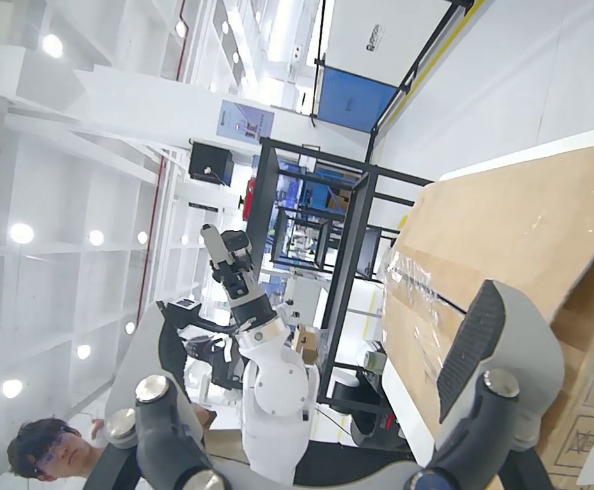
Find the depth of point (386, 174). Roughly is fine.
Estimated at 0.97 metres.
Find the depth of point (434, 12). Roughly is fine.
Estimated at 2.46 metres.
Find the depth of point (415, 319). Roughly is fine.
Estimated at 0.33 metres.
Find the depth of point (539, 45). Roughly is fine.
Estimated at 1.37 metres.
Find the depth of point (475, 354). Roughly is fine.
Estimated at 0.08 metres.
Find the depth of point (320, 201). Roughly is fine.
Estimated at 3.92 metres.
